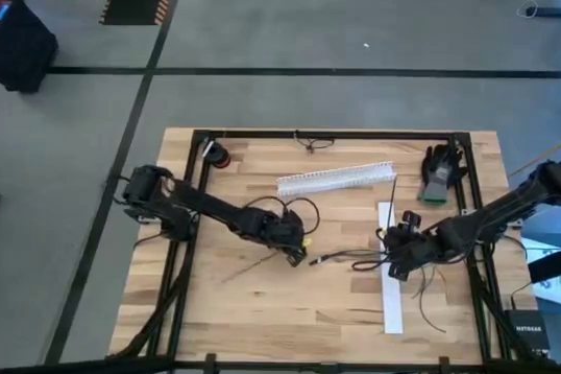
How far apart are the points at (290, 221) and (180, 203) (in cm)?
31.8
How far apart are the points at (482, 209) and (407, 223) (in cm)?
21.7
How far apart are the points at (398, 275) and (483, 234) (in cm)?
27.6
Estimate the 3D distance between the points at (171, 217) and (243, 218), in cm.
22.6
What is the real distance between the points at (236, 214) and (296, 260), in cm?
23.7
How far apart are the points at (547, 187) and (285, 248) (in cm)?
66.7
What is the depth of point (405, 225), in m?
0.890
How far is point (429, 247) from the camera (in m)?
0.748
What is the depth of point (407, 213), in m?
0.891
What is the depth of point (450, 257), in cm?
73.1
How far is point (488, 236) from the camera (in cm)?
90.4
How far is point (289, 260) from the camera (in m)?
0.925
